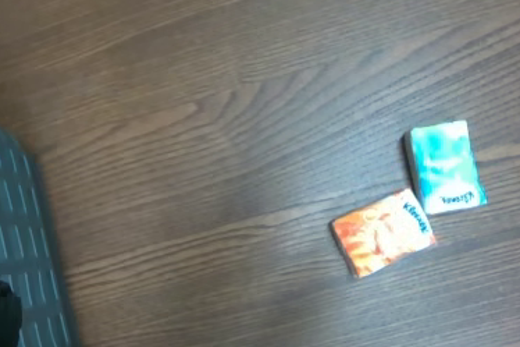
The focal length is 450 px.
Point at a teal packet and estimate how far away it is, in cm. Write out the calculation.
Location: (438, 144)
Edges: (433, 126), (456, 210)
Apparent span = √((456 − 433)² + (210 − 126)²) = 87 px
Actual span ≈ 7.2 cm
Distance = focal length × actual span ÷ apparent span = 450 × 7.2 ÷ 87 = 37.2 cm
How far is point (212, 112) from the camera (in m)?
0.440
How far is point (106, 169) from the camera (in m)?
0.441
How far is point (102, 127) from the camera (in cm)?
44.8
